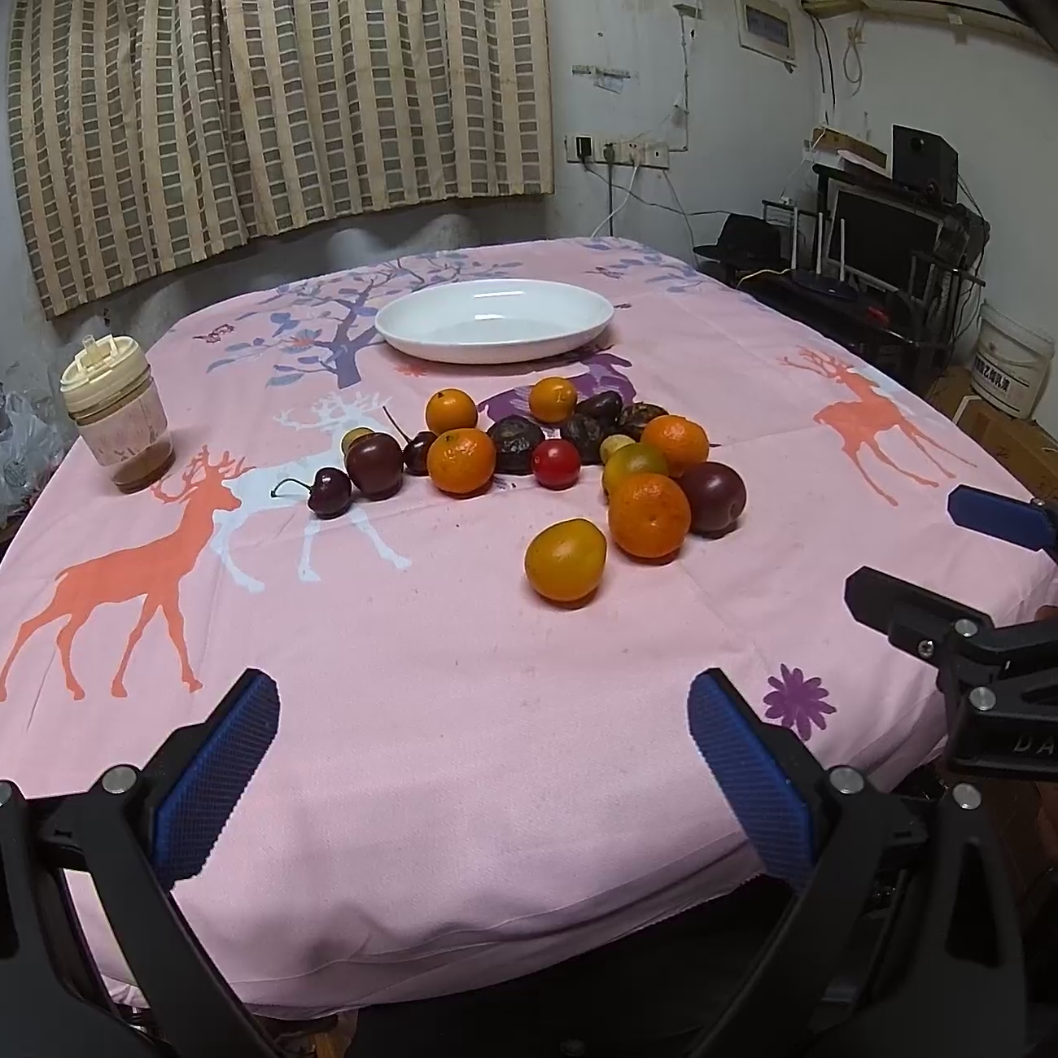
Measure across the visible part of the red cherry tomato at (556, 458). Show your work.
Real span ~ 3.1 cm
Endpoints: (556, 439), (556, 489)
Span in pixels = 489 - 439 = 50 px
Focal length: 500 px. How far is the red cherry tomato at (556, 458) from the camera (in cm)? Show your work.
Distance = focal length * real span / span in pixels = 500 * 3.1 / 50 = 31.0 cm
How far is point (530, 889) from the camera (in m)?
0.14
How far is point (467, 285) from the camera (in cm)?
58.9
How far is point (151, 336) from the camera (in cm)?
109.9
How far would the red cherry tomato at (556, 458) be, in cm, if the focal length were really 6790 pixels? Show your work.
Distance = focal length * real span / span in pixels = 6790 * 3.1 / 50 = 421.0 cm
